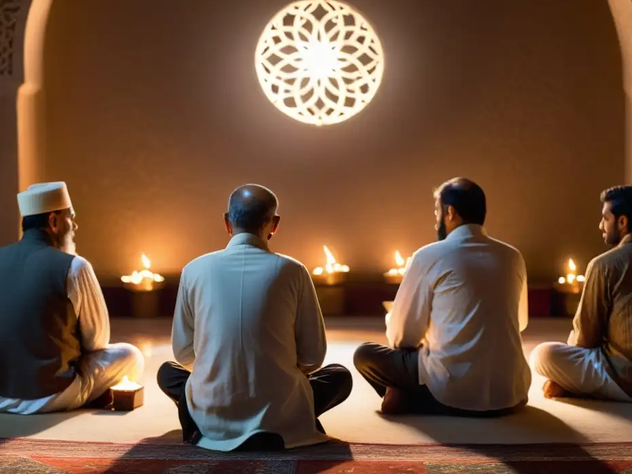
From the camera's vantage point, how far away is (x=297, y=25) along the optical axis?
23.7 feet

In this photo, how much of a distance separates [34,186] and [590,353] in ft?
8.42

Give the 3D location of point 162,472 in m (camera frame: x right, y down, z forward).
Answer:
(-0.50, 0.76, 2.79)

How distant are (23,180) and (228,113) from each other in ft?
5.73

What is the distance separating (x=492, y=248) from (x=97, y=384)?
180 centimetres

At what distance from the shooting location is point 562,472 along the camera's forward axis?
2792mm

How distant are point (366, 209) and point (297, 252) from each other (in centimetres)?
70

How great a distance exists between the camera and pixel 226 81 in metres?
7.24

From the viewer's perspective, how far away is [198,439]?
3141 mm

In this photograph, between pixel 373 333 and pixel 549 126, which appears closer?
pixel 373 333

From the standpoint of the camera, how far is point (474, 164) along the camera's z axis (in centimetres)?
724

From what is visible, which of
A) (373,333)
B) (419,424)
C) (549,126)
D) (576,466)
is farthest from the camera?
(549,126)

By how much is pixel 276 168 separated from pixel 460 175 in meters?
1.54

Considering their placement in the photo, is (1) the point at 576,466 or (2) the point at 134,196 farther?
(2) the point at 134,196

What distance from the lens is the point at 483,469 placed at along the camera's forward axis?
282 centimetres

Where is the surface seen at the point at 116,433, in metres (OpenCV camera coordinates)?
(-0.78, 0.77, 3.35)

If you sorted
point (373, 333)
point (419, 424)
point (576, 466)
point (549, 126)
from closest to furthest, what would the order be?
1. point (576, 466)
2. point (419, 424)
3. point (373, 333)
4. point (549, 126)

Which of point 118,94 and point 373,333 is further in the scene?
point 118,94

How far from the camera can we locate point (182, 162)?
7.28m

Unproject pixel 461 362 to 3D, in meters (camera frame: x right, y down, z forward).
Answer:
(0.59, 0.51, 3.50)

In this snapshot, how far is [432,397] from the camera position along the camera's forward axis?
3644mm

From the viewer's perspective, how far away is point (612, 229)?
12.7 ft

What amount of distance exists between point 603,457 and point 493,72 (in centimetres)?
470
